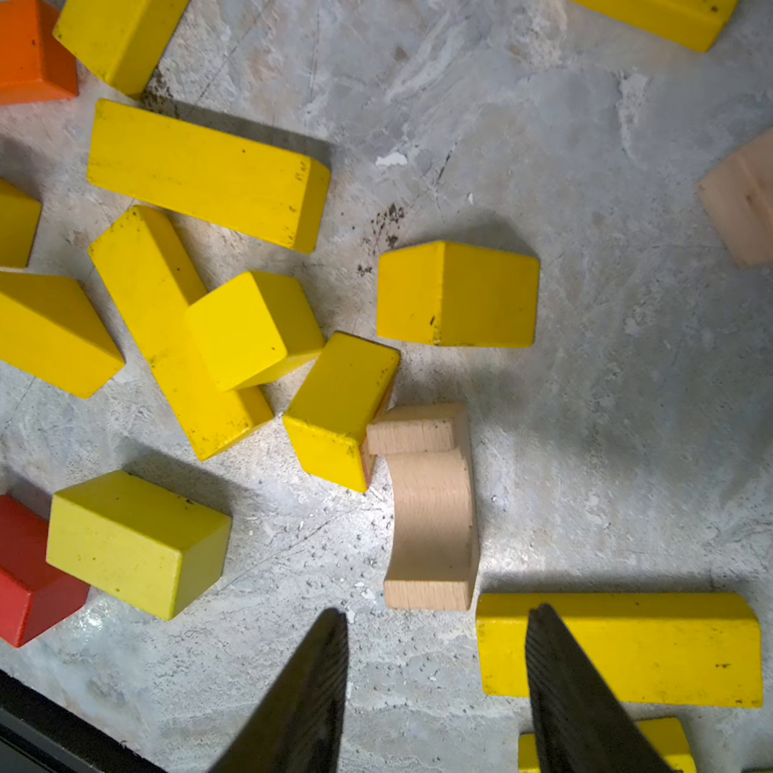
Should the camera pan left to bring the short yellow brick located at 27,317 to the centre of the shot?
Answer:
yes
With image rows numbered from the top starting at zero, is the row number of the yellow block located at 212,175 larger than that of the short yellow brick located at 27,317?
Answer:
no
